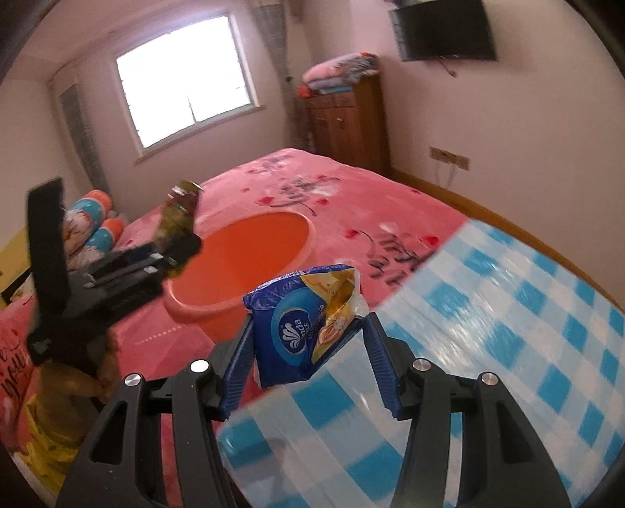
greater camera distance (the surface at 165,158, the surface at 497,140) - the surface at 165,158
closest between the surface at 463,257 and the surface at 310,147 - the surface at 463,257
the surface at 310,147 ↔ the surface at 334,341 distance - 2812mm
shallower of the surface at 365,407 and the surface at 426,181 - the surface at 365,407
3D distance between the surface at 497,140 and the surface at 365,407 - 1532mm
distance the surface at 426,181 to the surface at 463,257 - 1620mm
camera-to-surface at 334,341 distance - 114mm
